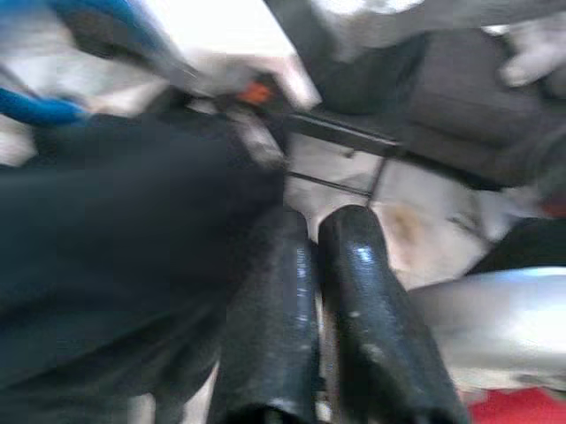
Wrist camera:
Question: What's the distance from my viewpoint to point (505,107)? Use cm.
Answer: Around 93.5 cm.

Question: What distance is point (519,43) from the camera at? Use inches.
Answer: It's about 36.1 in away.

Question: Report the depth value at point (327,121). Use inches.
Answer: Looks like 28.7 in.

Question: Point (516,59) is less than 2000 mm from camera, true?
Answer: Yep.

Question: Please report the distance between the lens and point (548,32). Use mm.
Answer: That's 872 mm.

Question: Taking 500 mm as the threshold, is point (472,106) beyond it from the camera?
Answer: Yep.

